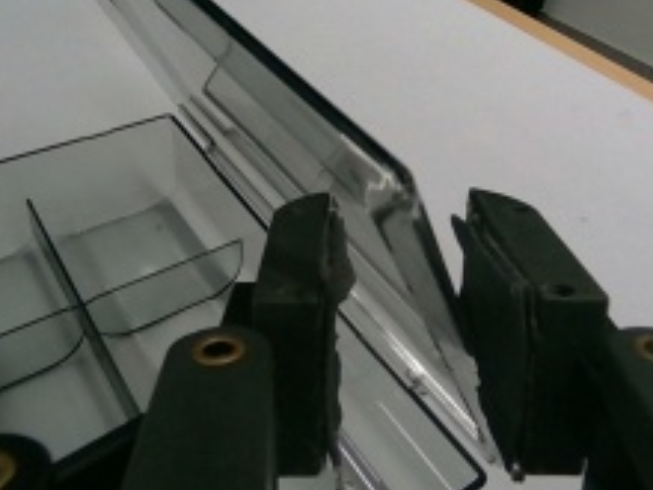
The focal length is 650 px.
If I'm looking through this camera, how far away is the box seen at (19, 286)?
24.6 cm from the camera.
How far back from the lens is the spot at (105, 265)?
Roughly 25.8 cm.
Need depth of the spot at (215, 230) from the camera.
It's about 27.6 cm away.
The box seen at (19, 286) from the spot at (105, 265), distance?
roughly 3.1 cm
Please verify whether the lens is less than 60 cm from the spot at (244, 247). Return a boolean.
true
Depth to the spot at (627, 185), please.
Roughly 32.1 cm from the viewpoint.
